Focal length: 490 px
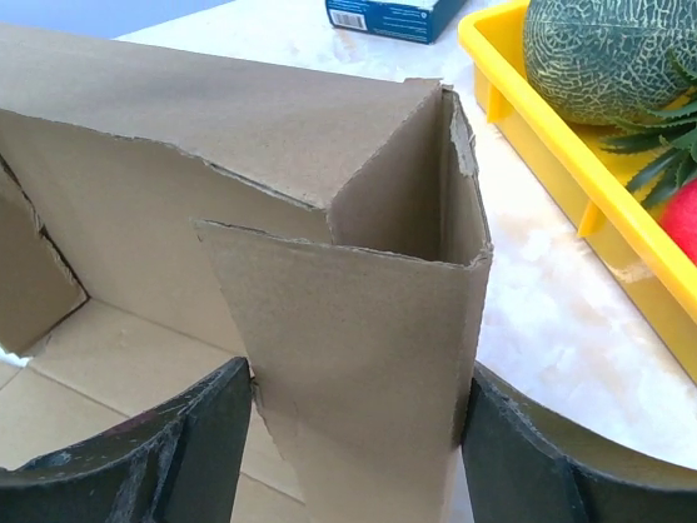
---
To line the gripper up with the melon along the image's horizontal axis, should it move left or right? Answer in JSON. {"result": "right"}
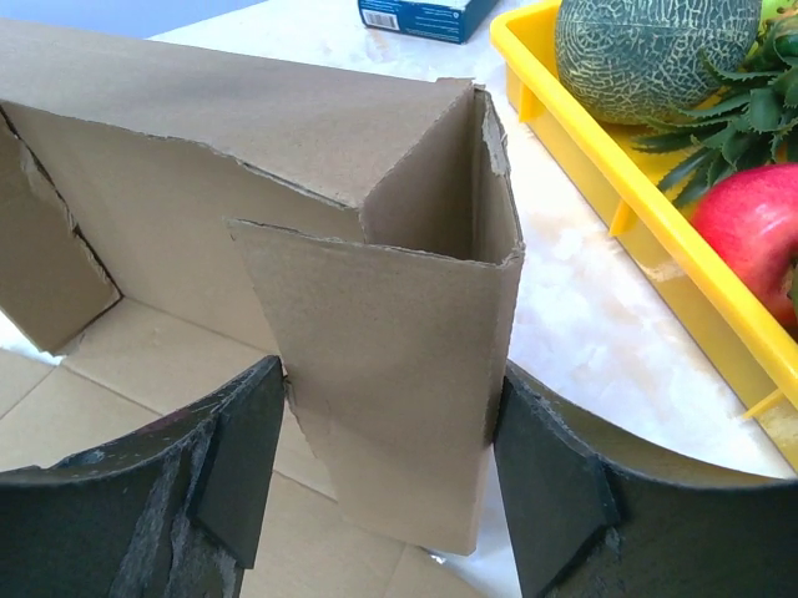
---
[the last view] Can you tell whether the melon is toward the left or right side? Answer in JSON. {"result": "right"}
